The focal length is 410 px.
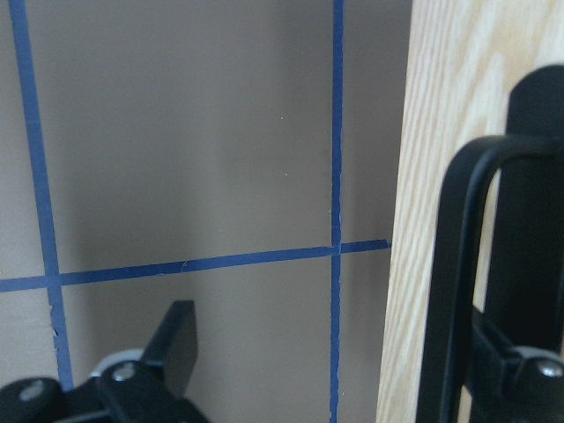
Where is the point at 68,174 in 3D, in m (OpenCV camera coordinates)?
(-0.168, -0.028, 0.314)

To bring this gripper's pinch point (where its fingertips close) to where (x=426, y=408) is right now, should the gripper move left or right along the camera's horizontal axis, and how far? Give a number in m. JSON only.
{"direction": "right", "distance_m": 0.032}

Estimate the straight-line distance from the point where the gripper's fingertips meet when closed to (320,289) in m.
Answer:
0.240

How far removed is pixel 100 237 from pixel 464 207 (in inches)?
11.50

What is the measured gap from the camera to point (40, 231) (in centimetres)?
31.5

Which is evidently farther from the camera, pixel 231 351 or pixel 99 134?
pixel 231 351

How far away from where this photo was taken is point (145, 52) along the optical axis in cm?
31.5

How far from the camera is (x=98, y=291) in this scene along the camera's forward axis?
336 mm

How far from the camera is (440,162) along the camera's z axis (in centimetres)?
18.9

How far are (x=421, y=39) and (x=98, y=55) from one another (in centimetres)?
23.4

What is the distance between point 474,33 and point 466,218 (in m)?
0.098

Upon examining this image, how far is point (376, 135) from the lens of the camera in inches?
15.08

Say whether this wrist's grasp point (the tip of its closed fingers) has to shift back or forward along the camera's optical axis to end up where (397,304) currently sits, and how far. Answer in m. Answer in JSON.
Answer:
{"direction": "forward", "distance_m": 0.060}

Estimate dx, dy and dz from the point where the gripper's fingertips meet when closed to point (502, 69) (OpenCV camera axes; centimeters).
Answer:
(7.2, -9.4, 0.1)

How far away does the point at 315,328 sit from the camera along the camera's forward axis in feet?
1.317

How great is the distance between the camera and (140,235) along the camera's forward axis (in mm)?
338

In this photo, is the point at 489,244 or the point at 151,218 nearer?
the point at 489,244

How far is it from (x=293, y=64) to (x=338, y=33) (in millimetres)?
49

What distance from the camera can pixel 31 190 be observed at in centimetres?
30.8

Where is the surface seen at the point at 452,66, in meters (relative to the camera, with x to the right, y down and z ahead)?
(0.073, -0.064, 0.183)

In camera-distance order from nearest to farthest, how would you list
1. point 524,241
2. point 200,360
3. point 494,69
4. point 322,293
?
point 524,241 < point 494,69 < point 200,360 < point 322,293

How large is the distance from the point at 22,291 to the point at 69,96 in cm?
15.4

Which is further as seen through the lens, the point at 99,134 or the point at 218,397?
the point at 218,397

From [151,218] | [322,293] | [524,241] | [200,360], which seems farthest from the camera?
[322,293]

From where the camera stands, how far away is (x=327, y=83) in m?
0.360

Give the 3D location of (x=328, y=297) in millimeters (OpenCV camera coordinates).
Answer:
(38, 85, 400)

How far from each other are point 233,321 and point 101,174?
16.9 cm
